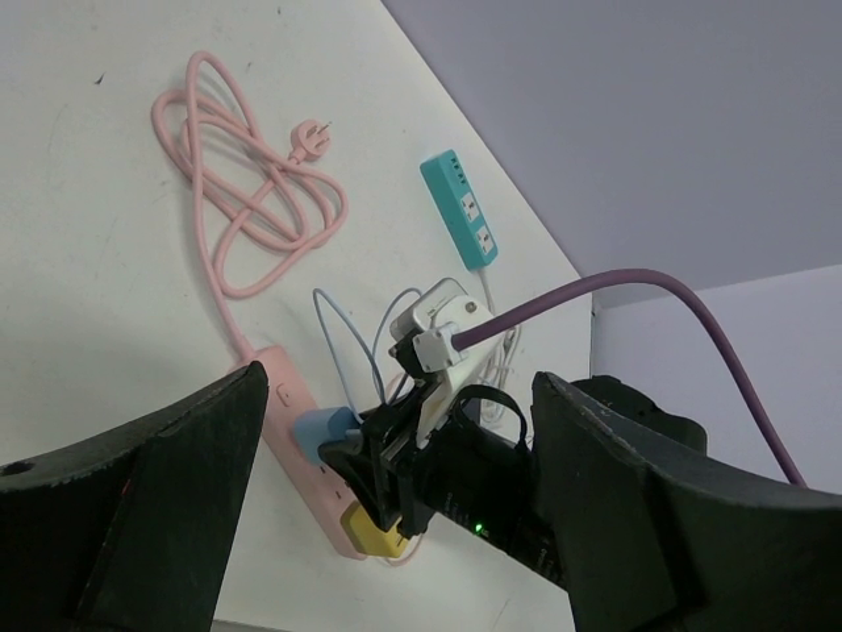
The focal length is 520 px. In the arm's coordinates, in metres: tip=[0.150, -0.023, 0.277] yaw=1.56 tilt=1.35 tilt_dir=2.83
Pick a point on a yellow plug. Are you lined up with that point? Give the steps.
Yellow plug: pixel (370, 540)
Going straight down, the gripper lands at: (54, 429)
Gap right in the picture ~ 0.221 m
Gap up in the picture ~ -0.071 m
Picture right, in the arm's axes = (cos(yaw), sin(yaw)) = (cos(1.56), sin(1.56)) = (0.011, 1.000)
Picture up, in the arm's axes = (-sin(yaw), cos(yaw)) = (-1.000, 0.011)
Move = gap right * picture right + gap up * picture up = 0.221 * (0.011, 1.000) + (-0.071) * (-1.000, 0.011) = (0.073, 0.220) m
Target = tip + move = (0.150, -0.023) + (0.073, 0.220) = (0.223, 0.197) m
Distance to move = sqrt(0.073**2 + 0.220**2) = 0.232 m
Lined up (within 0.02 m)? 0.232 >= 0.02, so no
